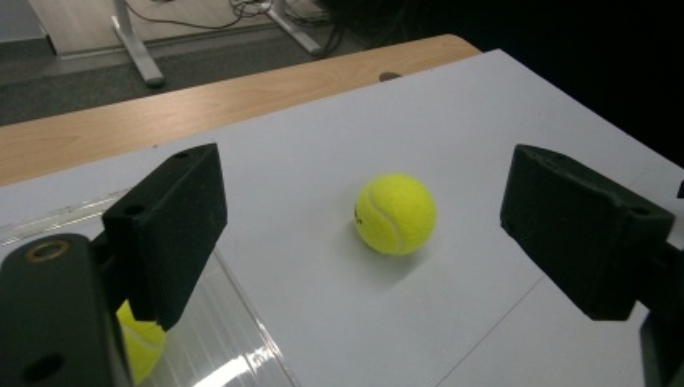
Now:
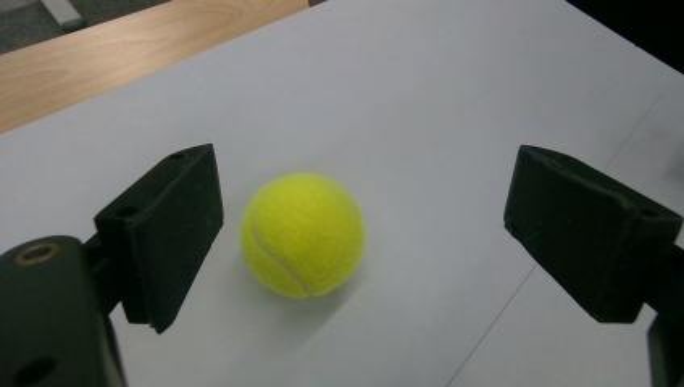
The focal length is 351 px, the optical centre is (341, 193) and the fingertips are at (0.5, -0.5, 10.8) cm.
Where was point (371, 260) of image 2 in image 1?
[433, 246]
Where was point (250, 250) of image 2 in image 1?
[368, 212]
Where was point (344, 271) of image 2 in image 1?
[426, 234]
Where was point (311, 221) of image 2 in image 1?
[410, 195]
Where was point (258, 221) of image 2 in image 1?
[376, 192]
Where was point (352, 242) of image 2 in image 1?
[432, 215]
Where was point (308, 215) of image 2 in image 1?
[409, 192]
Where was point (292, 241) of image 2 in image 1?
[398, 205]
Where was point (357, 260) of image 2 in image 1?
[432, 231]
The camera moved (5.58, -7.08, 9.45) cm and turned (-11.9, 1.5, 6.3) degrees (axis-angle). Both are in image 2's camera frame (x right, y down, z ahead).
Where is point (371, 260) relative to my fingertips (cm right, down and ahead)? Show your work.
Same point in image 1: (433, 246)
Lens distortion: small
Corrected for the turn = (433, 246) rotated by (11.9, -1.5, -6.3) degrees = (424, 163)
Shift in y = 163 - 260 = -97 px
Pixels from centre = 163 - 193 = -30 px
Depth = (focal length × move down - pixels from centre × move ahead) / shift = (351 × (-7.08) - (-30) × 9.45) / (-97) = (-2485.08 - (-283.5)) / (-97) = -2201.58 / (-97) = 22.7 cm
Right of the camera = (x - centre x) × depth / focal length = (371 - 341) × 22.7 / 351 = 1.9 cm
Down from the camera = (y - centre y) × depth / focal length = (260 - 193) × 22.7 / 351 = 4.3 cm
Offset = (right, down, depth) - fingertips = (1.9, 4.3, 22.7) - (0.5, -0.5, 10.8) = (1.4, 4.8, 11.9) cm
Between the fingers? no
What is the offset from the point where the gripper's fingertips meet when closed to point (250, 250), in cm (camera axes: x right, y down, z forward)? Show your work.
Same point in image 1: (368, 212)
Lens distortion: small
Corrected for the turn = (368, 212) rotated by (11.9, -1.5, -6.3) degrees = (357, 136)
Shift in y = 136 - 250 = -114 px
Pixels from centre = 136 - 193 = -57 px
Depth = (focal length × move down - pixels from centre × move ahead) / shift = (351 × (-7.08) - (-57) × 9.45) / (-114) = (-2485.08 - (-538.65)) / (-114) = -1946.43 / (-114) = 17.1 cm
Right of the camera = (x - centre x) × depth / focal length = (250 - 341) × 17.1 / 351 = -4.4 cm
Down from the camera = (y - centre y) × depth / focal length = (250 - 193) × 17.1 / 351 = 2.8 cm
Offset = (right, down, depth) - fingertips = (-4.4, 2.8, 17.1) - (0.5, -0.5, 10.8) = (-4.9, 3.3, 6.3) cm
Between the fingers? no
